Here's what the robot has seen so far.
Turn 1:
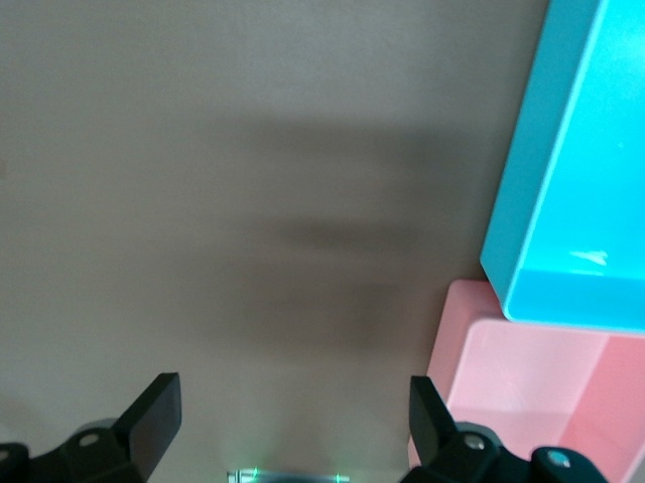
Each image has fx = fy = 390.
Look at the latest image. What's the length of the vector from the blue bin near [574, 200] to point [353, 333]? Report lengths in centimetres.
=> It's about 29.9 centimeters.
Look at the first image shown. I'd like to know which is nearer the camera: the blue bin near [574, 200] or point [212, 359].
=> The blue bin near [574, 200].
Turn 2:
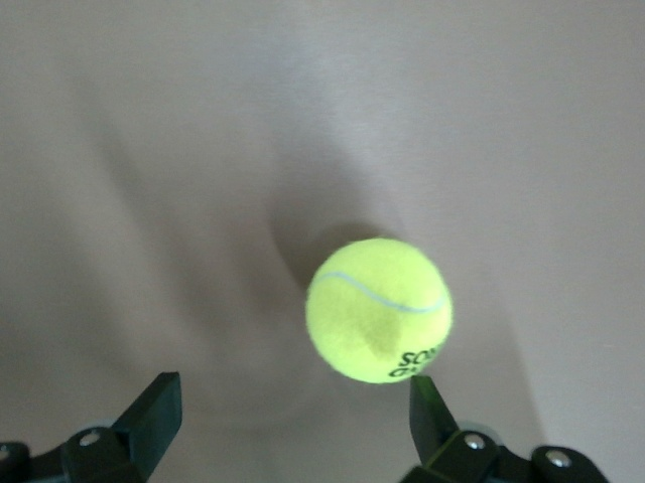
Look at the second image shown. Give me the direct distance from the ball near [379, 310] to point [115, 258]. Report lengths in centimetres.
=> About 14.5 centimeters apart.
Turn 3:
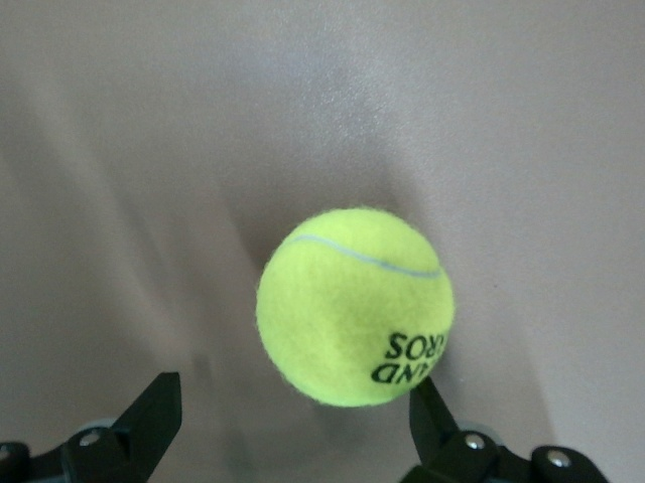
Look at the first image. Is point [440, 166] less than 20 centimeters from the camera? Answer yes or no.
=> no
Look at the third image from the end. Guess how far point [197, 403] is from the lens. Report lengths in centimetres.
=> Roughly 55.8 centimeters from the viewpoint.
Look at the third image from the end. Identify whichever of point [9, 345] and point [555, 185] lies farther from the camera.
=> Point [9, 345] is deeper.
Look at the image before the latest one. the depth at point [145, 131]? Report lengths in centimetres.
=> Somewhere near 19.7 centimeters.
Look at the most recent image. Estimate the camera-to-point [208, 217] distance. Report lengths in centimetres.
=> Approximately 16.4 centimeters.
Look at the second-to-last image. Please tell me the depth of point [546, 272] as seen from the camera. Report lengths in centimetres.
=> It's roughly 21.9 centimeters from the lens.
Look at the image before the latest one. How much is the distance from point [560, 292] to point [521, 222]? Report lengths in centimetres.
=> ~4.9 centimeters
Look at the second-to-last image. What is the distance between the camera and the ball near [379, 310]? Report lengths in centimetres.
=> 15.9 centimeters.
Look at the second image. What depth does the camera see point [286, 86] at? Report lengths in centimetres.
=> Estimated at 19.6 centimeters.
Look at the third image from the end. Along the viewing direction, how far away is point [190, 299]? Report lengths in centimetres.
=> Roughly 48.7 centimeters.
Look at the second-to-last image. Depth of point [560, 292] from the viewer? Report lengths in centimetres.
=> That's 22.2 centimeters.
